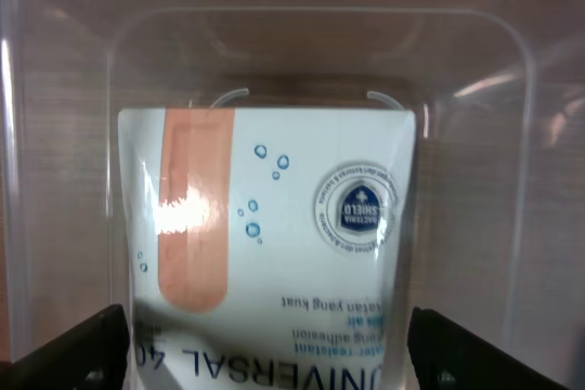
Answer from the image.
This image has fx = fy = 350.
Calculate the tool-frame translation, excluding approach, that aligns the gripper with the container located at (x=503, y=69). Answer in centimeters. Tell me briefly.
You'd move 10.5 centimeters to the right and 5.6 centimeters up.
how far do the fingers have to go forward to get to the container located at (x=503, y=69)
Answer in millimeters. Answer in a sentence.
Along the tool axis, the container located at (x=503, y=69) sits beyond the tool tip by 101 millimeters.
